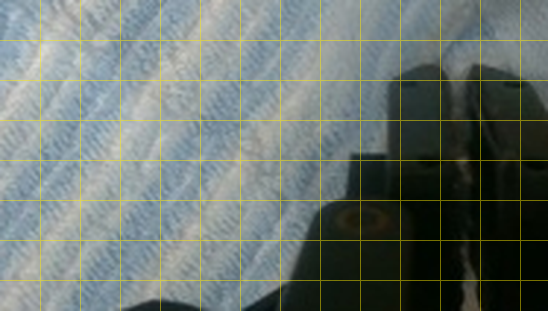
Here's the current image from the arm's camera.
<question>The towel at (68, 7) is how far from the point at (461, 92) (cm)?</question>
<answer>I'd say 6.8 cm.</answer>
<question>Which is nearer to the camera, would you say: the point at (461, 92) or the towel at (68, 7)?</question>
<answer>Should be the point at (461, 92).</answer>
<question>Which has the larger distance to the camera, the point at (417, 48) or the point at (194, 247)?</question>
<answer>It's the point at (194, 247).</answer>
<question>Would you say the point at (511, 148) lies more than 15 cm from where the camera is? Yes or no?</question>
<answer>No</answer>
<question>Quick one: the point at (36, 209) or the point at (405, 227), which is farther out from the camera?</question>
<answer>The point at (36, 209), by depth.</answer>
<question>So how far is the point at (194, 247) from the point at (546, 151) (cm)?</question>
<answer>Close to 6.6 cm.</answer>
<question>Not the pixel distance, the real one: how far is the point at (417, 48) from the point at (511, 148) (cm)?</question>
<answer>Somewhere around 2.7 cm.</answer>
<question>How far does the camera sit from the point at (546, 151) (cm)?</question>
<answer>That's 7.3 cm.</answer>
